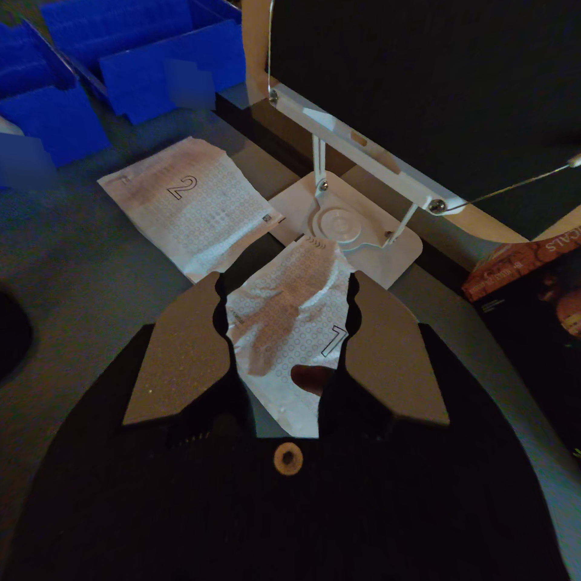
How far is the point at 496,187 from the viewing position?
0.174 meters

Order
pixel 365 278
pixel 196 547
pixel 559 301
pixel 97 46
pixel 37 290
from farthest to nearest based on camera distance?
pixel 97 46 → pixel 37 290 → pixel 559 301 → pixel 365 278 → pixel 196 547

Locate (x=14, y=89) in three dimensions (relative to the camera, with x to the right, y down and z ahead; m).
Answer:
(-0.494, -0.360, 0.436)

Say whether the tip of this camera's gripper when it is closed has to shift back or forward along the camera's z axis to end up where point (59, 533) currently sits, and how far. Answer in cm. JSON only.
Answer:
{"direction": "back", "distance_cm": 10.0}

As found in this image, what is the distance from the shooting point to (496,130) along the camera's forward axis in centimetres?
16.0

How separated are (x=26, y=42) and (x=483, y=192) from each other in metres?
0.726

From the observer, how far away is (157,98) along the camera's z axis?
1.435 ft

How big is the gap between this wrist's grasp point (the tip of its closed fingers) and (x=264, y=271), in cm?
17.0

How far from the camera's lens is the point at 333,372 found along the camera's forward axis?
4.89 inches

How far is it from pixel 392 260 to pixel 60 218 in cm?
48.7

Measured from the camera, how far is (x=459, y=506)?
43mm

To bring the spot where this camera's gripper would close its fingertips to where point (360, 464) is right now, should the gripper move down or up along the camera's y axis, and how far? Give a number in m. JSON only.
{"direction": "down", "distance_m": 0.045}

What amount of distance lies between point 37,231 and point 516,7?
527 millimetres

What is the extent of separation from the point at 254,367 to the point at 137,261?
22.4 cm

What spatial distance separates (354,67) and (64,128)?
0.433 m

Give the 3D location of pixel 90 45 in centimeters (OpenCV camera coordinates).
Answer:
(-38.3, -46.8, 46.5)

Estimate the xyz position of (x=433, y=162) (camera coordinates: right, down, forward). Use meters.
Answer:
(0.112, -0.100, 0.191)

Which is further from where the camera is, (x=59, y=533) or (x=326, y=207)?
(x=326, y=207)

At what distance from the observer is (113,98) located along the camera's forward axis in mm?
393

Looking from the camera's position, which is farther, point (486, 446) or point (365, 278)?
point (365, 278)

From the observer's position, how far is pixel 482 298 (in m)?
0.317

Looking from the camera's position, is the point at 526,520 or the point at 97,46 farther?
the point at 97,46

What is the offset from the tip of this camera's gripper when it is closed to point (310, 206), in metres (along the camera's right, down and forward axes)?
(0.033, -0.123, 0.245)

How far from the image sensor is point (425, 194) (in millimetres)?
192

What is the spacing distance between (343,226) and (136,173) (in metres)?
0.326

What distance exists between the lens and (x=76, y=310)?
0.981ft

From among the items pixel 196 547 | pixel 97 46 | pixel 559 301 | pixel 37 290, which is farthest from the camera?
pixel 97 46
